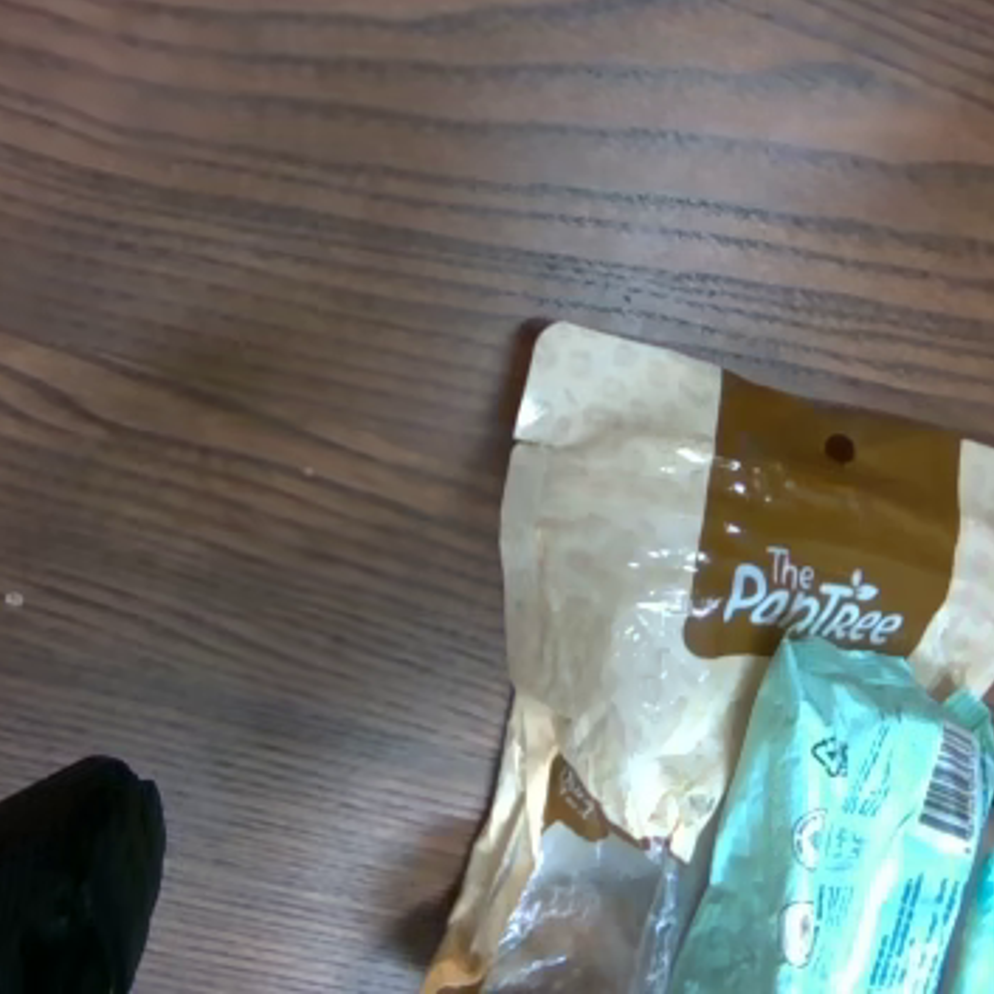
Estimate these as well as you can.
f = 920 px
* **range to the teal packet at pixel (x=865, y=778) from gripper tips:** 12.6 centimetres
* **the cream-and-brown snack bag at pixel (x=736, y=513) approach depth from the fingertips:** 10.7 centimetres
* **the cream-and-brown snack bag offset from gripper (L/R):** 3.2 centimetres to the right
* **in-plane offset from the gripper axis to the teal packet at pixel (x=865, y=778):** 6.1 centimetres to the right, then 7.3 centimetres down
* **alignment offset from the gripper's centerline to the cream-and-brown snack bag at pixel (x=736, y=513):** 3.2 centimetres to the right, then 2.1 centimetres down
